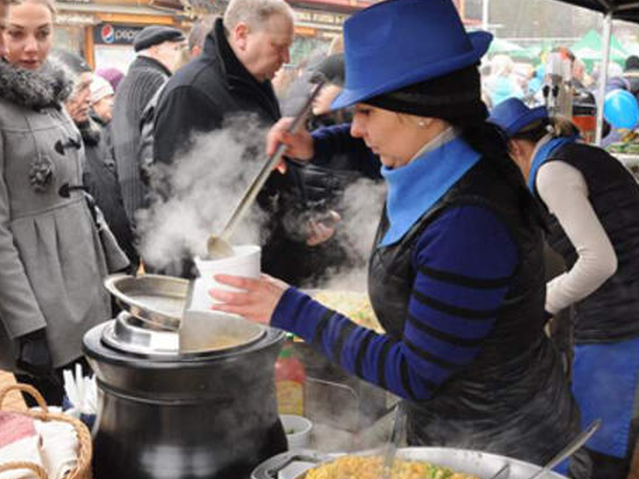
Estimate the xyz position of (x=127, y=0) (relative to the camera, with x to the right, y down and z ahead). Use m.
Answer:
(-4.38, -5.44, 16.67)

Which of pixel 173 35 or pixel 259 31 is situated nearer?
pixel 259 31

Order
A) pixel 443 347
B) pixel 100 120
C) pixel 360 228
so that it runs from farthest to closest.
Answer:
pixel 100 120 > pixel 360 228 > pixel 443 347

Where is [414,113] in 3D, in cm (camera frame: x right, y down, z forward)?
(20, -26, 153)

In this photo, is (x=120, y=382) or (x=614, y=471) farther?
(x=614, y=471)

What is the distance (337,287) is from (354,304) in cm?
87

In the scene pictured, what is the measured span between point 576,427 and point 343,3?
865 inches

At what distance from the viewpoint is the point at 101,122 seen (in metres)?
5.00

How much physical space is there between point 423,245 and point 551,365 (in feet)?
2.10

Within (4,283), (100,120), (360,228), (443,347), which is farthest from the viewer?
(100,120)

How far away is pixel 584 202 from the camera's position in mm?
2697

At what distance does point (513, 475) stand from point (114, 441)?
856 millimetres

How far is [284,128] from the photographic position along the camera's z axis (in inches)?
83.6

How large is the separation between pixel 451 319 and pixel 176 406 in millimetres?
601

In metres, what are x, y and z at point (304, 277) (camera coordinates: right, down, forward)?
(-0.08, 0.19, 3.69)

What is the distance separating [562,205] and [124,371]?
179 cm

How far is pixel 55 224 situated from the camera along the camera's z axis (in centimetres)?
289

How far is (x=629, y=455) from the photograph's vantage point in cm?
300

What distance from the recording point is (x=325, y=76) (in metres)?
3.68

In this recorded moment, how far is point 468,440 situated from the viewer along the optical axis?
182 centimetres

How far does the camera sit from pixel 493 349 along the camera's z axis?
1682mm

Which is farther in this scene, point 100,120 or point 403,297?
point 100,120

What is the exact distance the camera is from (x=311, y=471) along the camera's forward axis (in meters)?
1.51
